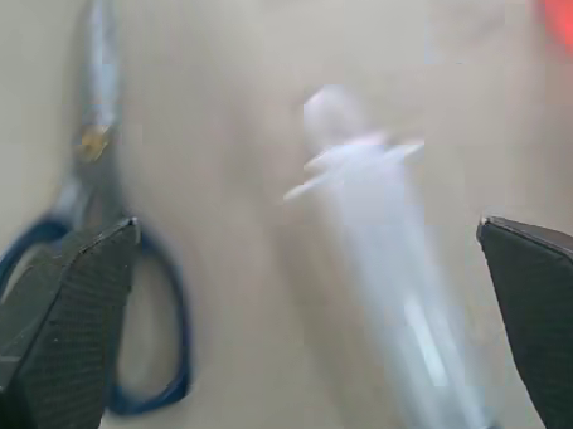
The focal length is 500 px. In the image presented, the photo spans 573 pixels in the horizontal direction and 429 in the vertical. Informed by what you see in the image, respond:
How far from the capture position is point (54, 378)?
6.2cm

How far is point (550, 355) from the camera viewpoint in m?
0.079

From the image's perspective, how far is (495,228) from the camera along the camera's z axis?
97 millimetres

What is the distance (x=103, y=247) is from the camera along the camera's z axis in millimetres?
82

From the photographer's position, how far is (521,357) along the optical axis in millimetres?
88

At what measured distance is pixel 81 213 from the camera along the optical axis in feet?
0.615

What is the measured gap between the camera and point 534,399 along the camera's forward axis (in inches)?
3.34

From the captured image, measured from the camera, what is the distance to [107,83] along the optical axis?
20.2 centimetres

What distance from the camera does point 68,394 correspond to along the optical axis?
65 mm
